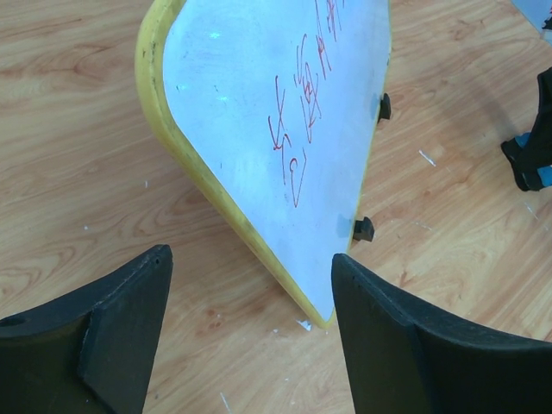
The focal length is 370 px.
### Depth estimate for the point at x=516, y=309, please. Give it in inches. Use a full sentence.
In camera coordinates, the point at x=516, y=309 has a depth of 16.1 inches.

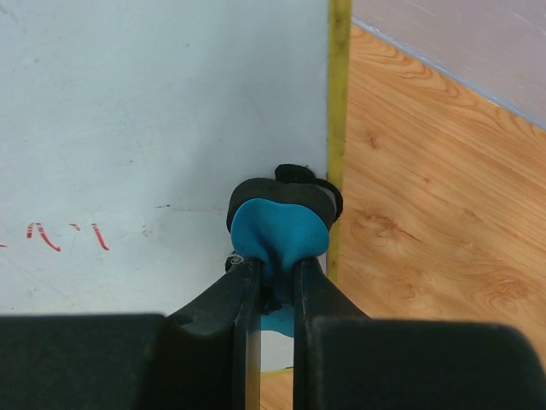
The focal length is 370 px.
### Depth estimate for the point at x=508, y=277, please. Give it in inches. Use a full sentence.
In camera coordinates, the point at x=508, y=277 has a depth of 11.3 inches.

